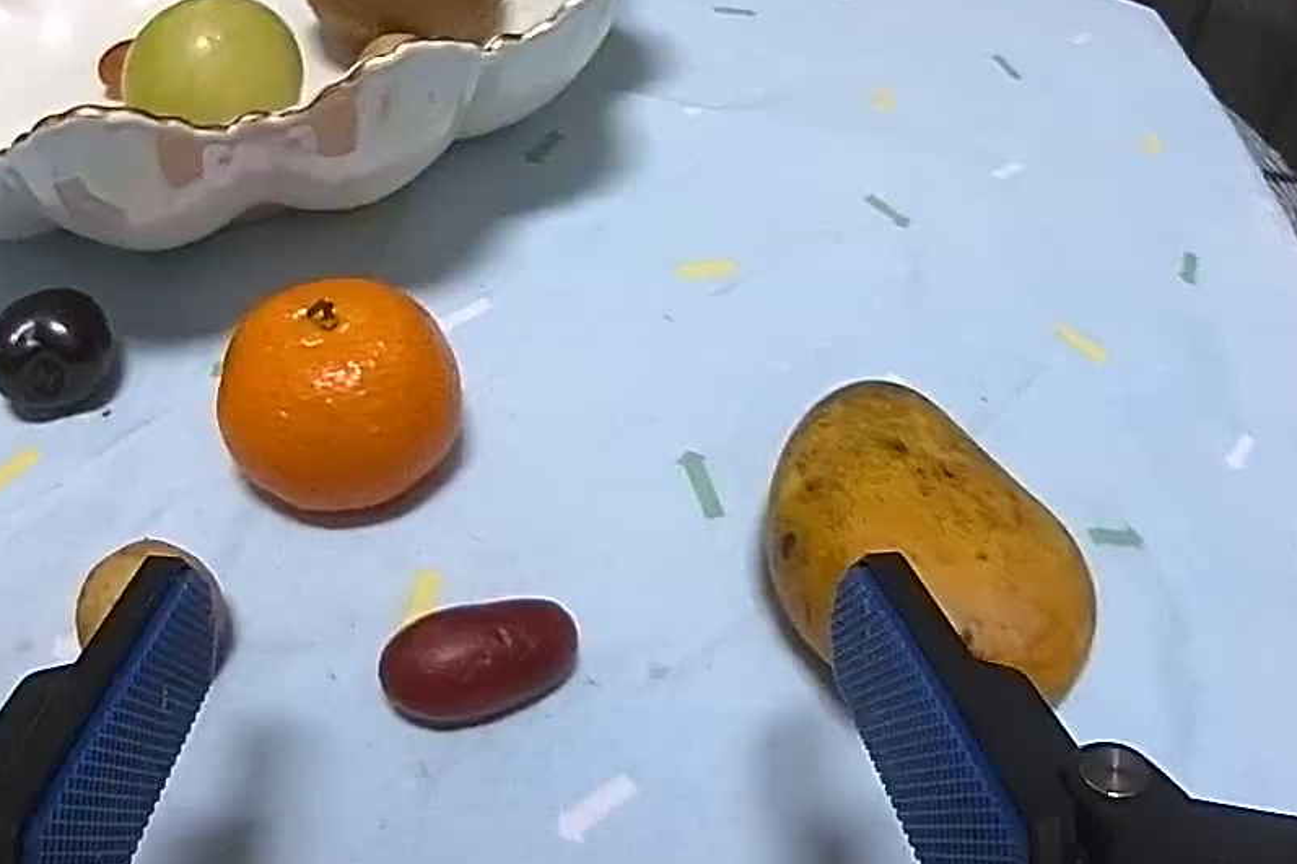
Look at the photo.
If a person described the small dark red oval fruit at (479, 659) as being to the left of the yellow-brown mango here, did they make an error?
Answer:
no
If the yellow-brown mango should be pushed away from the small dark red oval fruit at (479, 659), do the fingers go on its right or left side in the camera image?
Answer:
left
